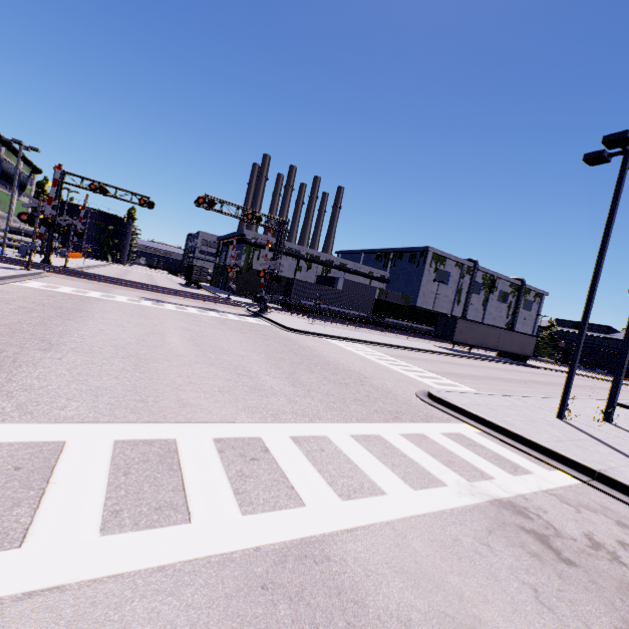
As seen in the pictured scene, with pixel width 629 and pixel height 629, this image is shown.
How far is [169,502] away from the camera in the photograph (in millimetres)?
3694

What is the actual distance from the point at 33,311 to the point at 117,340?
4.21 metres

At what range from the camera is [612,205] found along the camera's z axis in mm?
11260

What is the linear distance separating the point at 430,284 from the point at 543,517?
58.0 meters

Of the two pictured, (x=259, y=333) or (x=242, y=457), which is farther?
(x=259, y=333)

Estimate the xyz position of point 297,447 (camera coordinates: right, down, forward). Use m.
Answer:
(-0.30, 2.34, 5.66)

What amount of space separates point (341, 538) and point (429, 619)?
3.58 ft

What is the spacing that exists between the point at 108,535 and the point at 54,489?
0.98 m

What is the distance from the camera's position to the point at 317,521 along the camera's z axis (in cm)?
392

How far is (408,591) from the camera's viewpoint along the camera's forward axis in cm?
321

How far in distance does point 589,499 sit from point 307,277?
53.5 meters

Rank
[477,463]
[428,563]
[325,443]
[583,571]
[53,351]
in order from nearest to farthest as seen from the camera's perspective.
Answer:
[428,563] → [583,571] → [325,443] → [477,463] → [53,351]

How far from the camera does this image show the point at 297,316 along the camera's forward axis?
33.6 metres

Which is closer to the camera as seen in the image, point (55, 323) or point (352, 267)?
point (55, 323)

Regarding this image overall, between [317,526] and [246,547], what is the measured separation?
3.00 ft

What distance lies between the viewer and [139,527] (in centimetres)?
326

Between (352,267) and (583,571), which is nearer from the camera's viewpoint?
(583,571)

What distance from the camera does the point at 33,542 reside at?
2.86 metres

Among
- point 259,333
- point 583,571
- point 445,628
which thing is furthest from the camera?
point 259,333

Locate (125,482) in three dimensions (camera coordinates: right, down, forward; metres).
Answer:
(-2.26, 2.01, 3.87)

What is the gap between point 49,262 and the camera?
30.0 metres

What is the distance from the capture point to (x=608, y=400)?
42.9ft

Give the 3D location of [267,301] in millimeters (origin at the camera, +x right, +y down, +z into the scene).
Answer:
(-4238, -1180, 28810)
